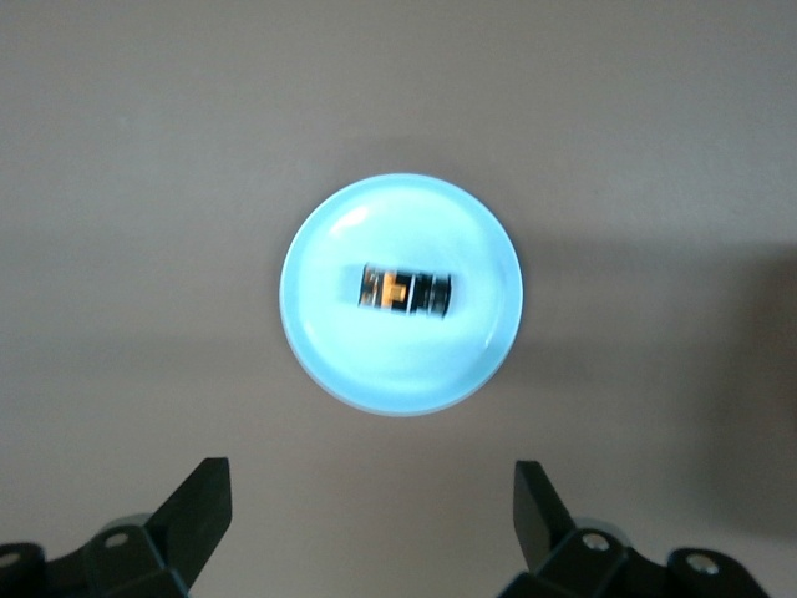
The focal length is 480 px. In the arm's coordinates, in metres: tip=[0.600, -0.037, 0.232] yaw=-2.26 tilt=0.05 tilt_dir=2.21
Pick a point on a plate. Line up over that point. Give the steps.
Plate: pixel (336, 361)
Where the gripper would land: (393, 341)
Error right in the image ~ -0.047 m
Error up in the image ~ -0.015 m
Image right, in the arm's axes = (cos(yaw), sin(yaw)) = (cos(-2.26), sin(-2.26)) = (-0.636, -0.772)
Image up, in the arm's axes = (-sin(yaw), cos(yaw)) = (0.772, -0.636)
Move = error right * image right + error up * image up = -0.047 * (-0.636, -0.772) + (-0.015) * (0.772, -0.636) = (0.018, 0.046) m
Target = tip + move = (0.600, -0.037) + (0.018, 0.046) = (0.618, 0.009) m
Distance to move = sqrt(0.018**2 + 0.046**2) = 0.049 m
Lined up to begin with (within 0.02 m)? 0.049 >= 0.02, so no
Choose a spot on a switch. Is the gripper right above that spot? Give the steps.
Switch: pixel (405, 290)
Where the gripper would land: (393, 341)
Error right in the image ~ 0.010 m
Error up in the image ~ 0.045 m
Image right, in the arm's axes = (cos(yaw), sin(yaw)) = (cos(-2.26), sin(-2.26)) = (-0.636, -0.772)
Image up, in the arm's axes = (-sin(yaw), cos(yaw)) = (0.772, -0.636)
Move = error right * image right + error up * image up = 0.010 * (-0.636, -0.772) + 0.045 * (0.772, -0.636) = (0.028, -0.036) m
Target = tip + move = (0.600, -0.037) + (0.028, -0.036) = (0.628, -0.073) m
Distance to move = sqrt(0.028**2 + (-0.036)**2) = 0.046 m
Lined up (within 0.02 m)? 0.046 >= 0.02, so no
